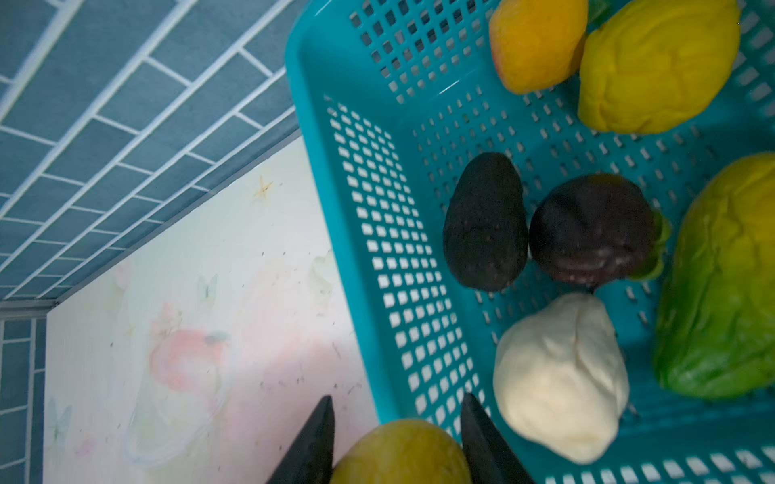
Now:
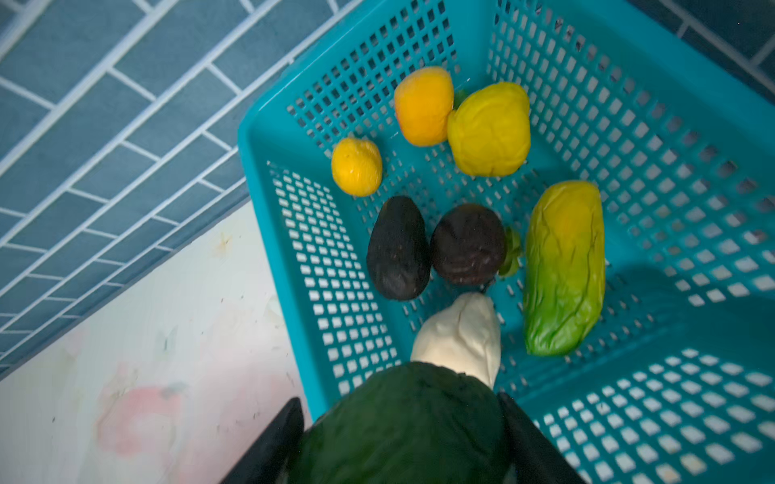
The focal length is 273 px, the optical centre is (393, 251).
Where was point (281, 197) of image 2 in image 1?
[339, 141]
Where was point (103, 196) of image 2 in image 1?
[133, 126]
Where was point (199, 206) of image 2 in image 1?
[236, 144]
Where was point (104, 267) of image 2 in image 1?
[143, 204]
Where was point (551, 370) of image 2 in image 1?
[678, 403]
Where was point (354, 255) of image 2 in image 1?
[420, 224]
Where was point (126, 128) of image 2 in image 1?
[150, 39]
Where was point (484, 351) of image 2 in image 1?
[614, 386]
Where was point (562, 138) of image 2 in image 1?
[772, 79]
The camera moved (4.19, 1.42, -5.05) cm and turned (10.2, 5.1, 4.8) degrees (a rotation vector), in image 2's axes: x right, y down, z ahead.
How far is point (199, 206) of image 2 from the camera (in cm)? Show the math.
Same point in image 1: (236, 144)
Lens distortion: small
Corrected for the turn = (236, 144) rotated by (-10.2, -5.1, -4.8) degrees = (204, 207)
Shift in x = 204 − 199 = 5 px, too small to triangulate
Depth ≈ 39.6 cm
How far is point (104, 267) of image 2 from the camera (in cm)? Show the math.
Same point in image 1: (143, 204)
Lens distortion: small
Corrected for the turn = (143, 204) rotated by (-10.2, -5.1, -4.8) degrees = (95, 275)
Shift in x = 95 − 104 = -9 px, too small to triangulate
Depth ≈ 42.7 cm
